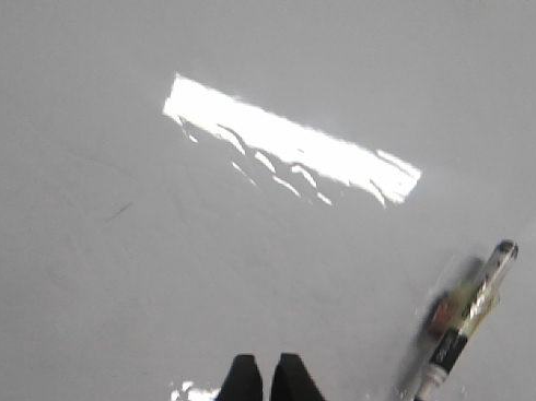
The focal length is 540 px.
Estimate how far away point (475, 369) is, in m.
0.368
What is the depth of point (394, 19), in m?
0.391
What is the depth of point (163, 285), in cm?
29.7
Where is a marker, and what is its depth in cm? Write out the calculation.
Location: (474, 297)
Edges: (423, 371), (510, 241)
Size in the image = √((510 - 423)² + (371 - 241)²) = 156 px
Actual size ≈ 10.5 cm
Depth = focal length × actual size / size in the image = 540 × 10.5 / 156 = 36.3 cm
